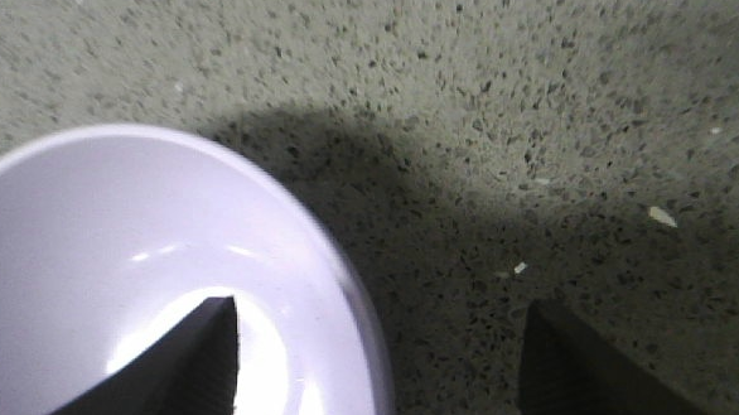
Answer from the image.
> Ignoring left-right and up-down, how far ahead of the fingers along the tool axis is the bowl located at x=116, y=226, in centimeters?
5.7cm
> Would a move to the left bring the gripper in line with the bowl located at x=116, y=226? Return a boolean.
true
